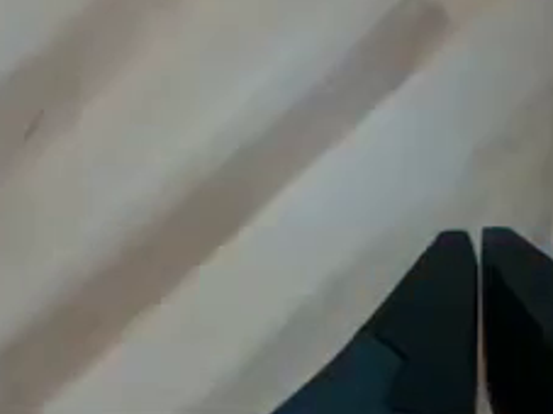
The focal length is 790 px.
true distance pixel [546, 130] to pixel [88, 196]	0.213 meters
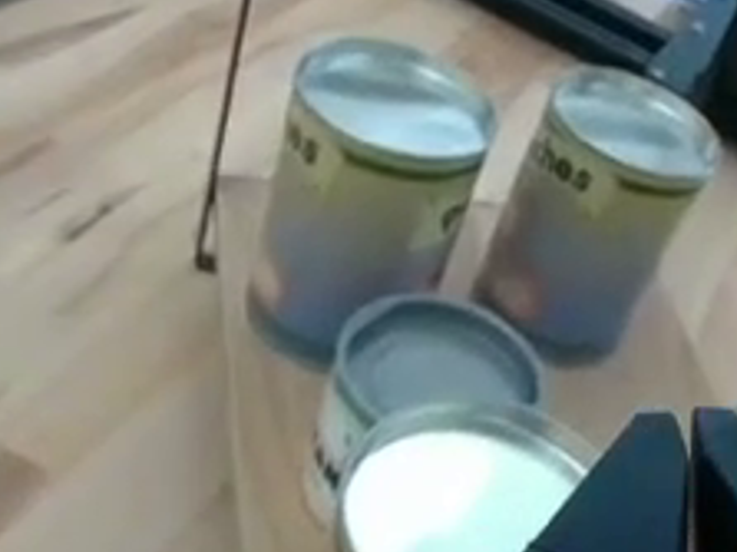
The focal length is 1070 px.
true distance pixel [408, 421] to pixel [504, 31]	0.531 meters
